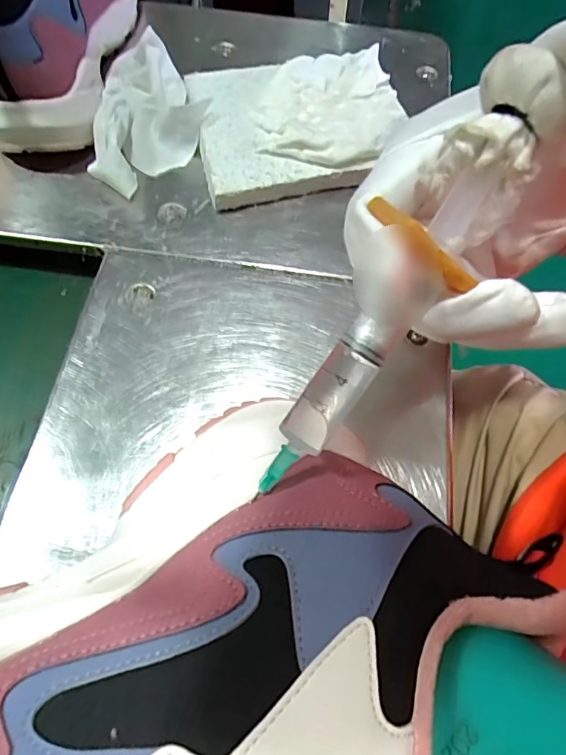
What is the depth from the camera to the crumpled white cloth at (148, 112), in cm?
35.4
